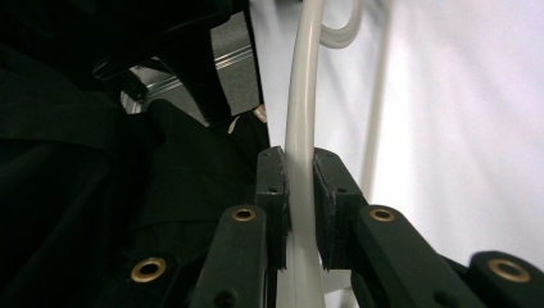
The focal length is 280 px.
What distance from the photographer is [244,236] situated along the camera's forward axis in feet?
0.206

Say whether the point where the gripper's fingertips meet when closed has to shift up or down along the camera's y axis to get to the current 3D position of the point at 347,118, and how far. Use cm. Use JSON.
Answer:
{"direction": "up", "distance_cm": 3.9}

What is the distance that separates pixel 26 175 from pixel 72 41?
26.9 centimetres

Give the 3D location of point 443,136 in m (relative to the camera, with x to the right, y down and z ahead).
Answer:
(0.135, -0.013, 0.217)

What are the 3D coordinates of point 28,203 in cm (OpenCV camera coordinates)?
(-18.6, 3.8, 21.2)

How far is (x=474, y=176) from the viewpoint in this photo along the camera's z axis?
196 mm

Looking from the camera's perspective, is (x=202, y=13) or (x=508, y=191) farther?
(x=202, y=13)

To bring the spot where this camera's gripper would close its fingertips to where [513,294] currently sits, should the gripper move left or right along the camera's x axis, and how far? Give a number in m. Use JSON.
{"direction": "right", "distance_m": 0.034}

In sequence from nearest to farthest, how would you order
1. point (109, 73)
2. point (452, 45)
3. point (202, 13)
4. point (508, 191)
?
point (508, 191)
point (452, 45)
point (202, 13)
point (109, 73)

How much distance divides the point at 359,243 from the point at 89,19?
455 millimetres

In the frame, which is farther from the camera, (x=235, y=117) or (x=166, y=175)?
(x=235, y=117)

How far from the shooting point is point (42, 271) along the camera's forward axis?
20.5 centimetres

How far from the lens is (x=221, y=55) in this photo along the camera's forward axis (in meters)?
1.617

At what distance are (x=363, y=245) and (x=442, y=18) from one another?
30.2 centimetres

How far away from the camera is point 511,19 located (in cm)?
24.9

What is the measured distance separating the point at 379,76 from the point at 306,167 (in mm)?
210

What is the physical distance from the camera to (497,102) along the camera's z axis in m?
0.216

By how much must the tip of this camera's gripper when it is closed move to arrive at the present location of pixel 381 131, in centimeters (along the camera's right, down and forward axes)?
(8.5, -2.6, 12.5)

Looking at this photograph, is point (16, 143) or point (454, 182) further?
point (16, 143)

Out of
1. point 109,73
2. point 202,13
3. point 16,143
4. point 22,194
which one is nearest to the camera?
point 22,194

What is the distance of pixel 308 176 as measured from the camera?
0.095 m

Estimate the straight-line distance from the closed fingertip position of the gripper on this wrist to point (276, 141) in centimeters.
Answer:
15.5

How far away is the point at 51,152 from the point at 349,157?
0.251 metres

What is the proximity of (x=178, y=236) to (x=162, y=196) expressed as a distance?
0.047m

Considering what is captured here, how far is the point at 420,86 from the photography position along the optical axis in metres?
0.247

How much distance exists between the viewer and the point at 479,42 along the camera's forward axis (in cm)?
24.8

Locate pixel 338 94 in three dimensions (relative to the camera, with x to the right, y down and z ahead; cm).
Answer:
(6.5, -5.8, 27.3)
